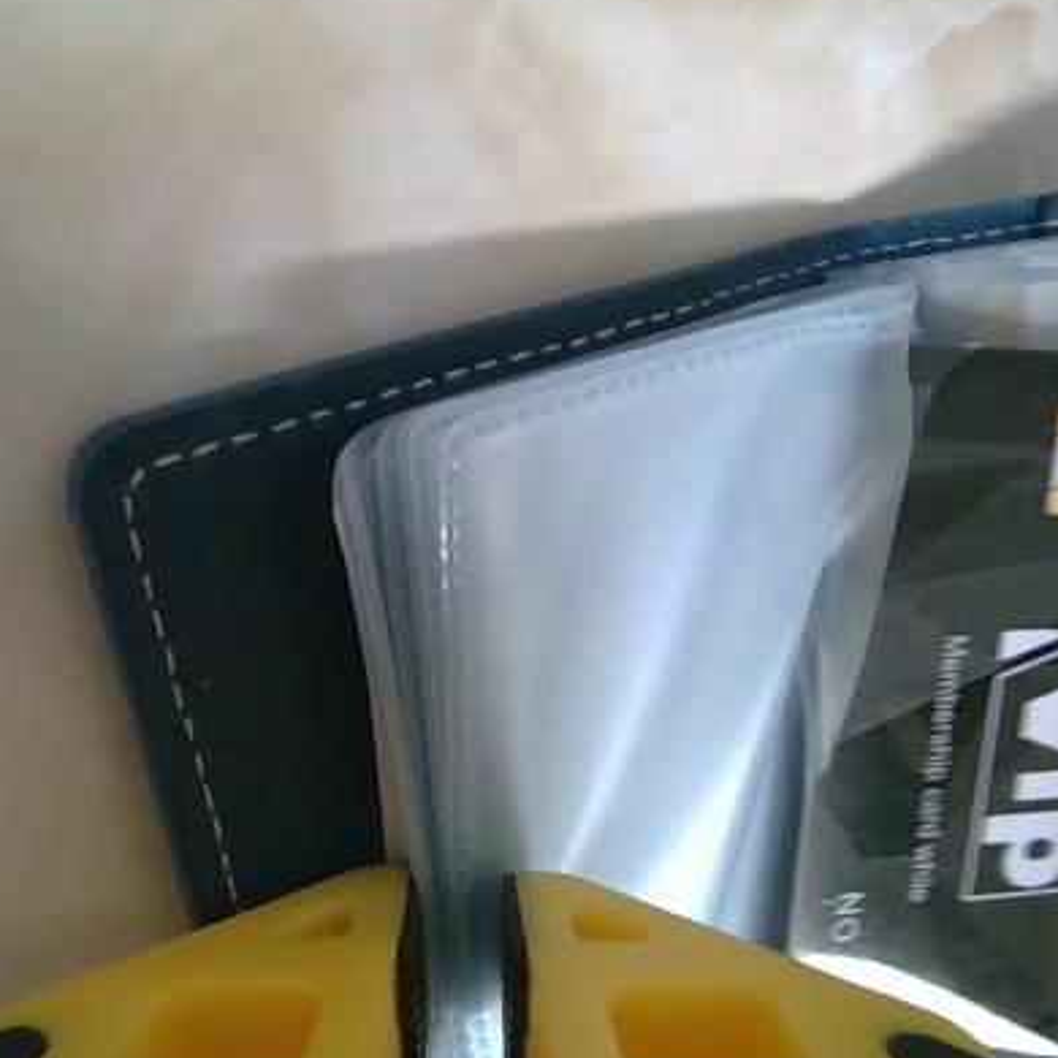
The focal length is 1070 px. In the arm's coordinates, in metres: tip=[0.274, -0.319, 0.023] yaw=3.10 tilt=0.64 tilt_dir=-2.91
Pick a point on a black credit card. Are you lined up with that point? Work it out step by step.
Black credit card: pixel (1002, 869)
Going straight down, the gripper lands at: (466, 922)
Offset right in the image ≈ 0.059 m
Offset up in the image ≈ -0.008 m, after correcting for the viewing angle (in raw pixels, the point is above the landing spot)
Image right, in the arm's axes = (cos(yaw), sin(yaw)) = (cos(3.10), sin(3.10)) = (-0.999, 0.042)
Image up, in the arm's axes = (-sin(yaw), cos(yaw)) = (-0.042, -0.999)
Move = offset right * image right + offset up * image up = 0.059 * (-0.999, 0.042) + (-0.008) * (-0.042, -0.999) = (-0.059, 0.010) m
Goal = tip + move = (0.274, -0.319) + (-0.059, 0.010) = (0.215, -0.309) m
Distance to move = sqrt((-0.059)^2 + 0.010^2) = 0.060 m
Lined up (within 0.02 m)? 0.060 >= 0.02, so no
